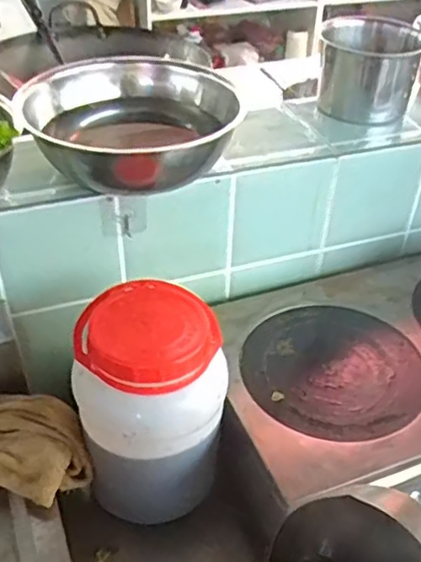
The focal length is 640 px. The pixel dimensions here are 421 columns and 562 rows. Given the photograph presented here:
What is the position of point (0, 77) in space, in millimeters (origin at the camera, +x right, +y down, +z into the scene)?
(-335, -321, 1073)

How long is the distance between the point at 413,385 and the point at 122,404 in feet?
1.215

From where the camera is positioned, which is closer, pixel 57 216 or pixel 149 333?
pixel 149 333

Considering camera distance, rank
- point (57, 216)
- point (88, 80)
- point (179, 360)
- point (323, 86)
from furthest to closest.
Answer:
point (323, 86) → point (88, 80) → point (57, 216) → point (179, 360)

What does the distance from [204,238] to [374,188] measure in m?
0.251

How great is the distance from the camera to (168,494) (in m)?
0.749

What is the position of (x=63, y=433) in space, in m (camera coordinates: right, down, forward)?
(-0.171, 0.177, 0.734)

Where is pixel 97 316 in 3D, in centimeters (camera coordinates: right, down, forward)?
(-11.9, 3.8, 67.6)

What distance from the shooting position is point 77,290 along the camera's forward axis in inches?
32.25

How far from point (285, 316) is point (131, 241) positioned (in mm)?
230

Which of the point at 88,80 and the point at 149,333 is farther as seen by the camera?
the point at 88,80

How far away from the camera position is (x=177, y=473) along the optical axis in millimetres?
735

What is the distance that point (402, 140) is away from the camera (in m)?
0.901

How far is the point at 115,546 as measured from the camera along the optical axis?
758 mm

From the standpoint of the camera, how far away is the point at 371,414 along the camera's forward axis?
0.755 meters

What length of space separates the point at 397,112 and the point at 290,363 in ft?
1.277

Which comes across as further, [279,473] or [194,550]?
[194,550]

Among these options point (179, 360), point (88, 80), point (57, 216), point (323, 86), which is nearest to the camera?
point (179, 360)

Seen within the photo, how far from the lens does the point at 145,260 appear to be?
881 millimetres

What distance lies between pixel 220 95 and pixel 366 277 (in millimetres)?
334

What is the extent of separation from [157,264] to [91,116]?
20.5 cm

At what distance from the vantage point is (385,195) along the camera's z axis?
3.010 feet

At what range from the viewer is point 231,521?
788mm
